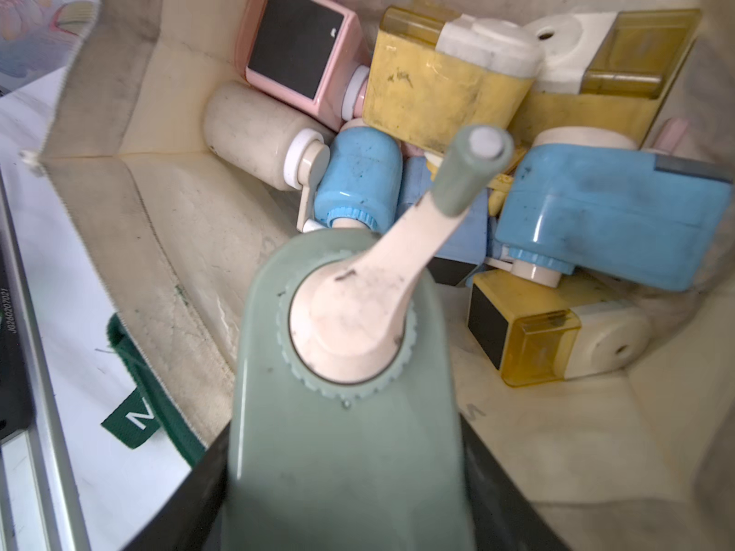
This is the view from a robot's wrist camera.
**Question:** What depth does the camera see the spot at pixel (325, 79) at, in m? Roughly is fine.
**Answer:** 0.17 m.

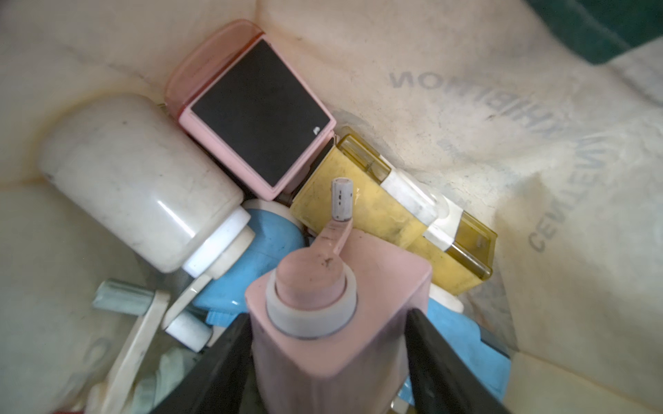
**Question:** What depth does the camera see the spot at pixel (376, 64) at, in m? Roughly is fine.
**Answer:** 0.12 m.

